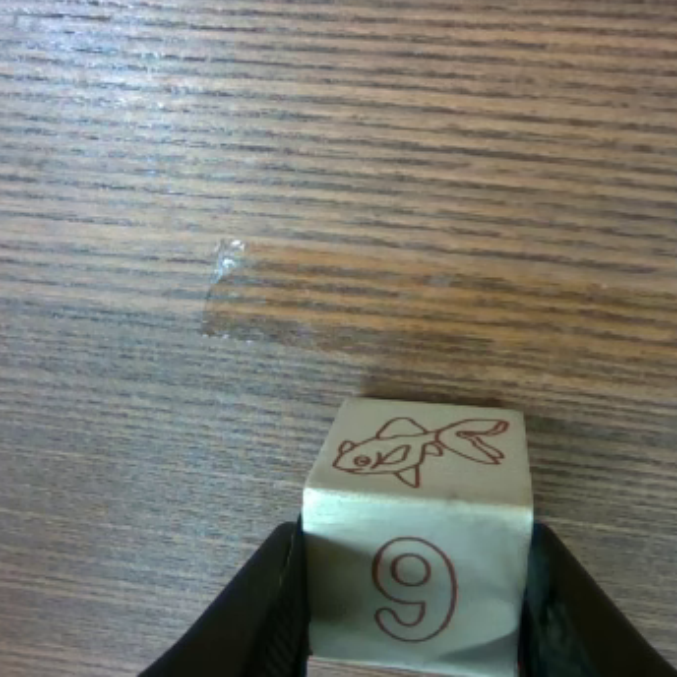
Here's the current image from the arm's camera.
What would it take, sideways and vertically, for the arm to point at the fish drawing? 0.1 inches to the left, then 0.6 inches up.
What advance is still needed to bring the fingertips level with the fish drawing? 0.2 inches.
